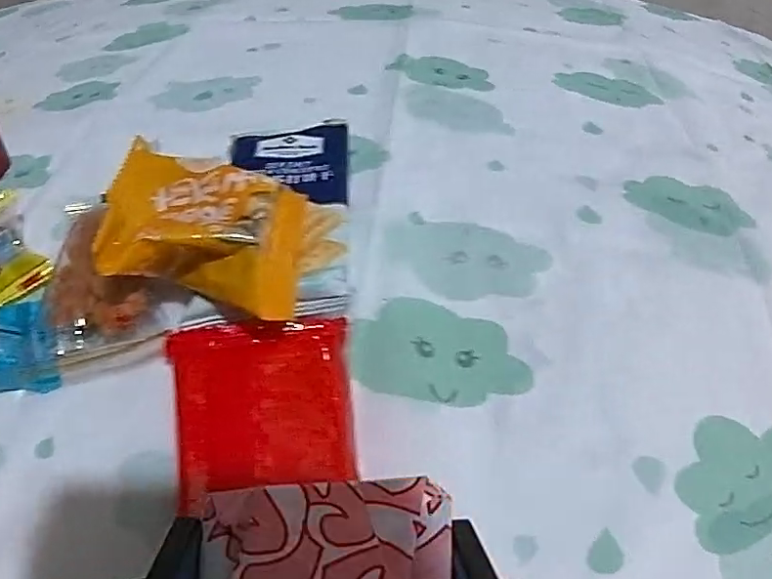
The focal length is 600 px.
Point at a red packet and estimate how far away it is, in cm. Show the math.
Position in the image: (263, 399)
Edges: (177, 423), (350, 409)
Apparent span = √((350 - 177)² + (423 - 409)²) = 174 px
Real span ≈ 5.2 cm
Distance = focal length · real span / apparent span = 600 · 5.2 / 174 = 17.9 cm
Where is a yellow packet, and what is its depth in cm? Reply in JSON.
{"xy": [209, 227], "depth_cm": 18.2}
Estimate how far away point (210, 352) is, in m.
0.193
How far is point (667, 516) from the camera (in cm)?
15.8
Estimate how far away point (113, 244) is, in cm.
17.6
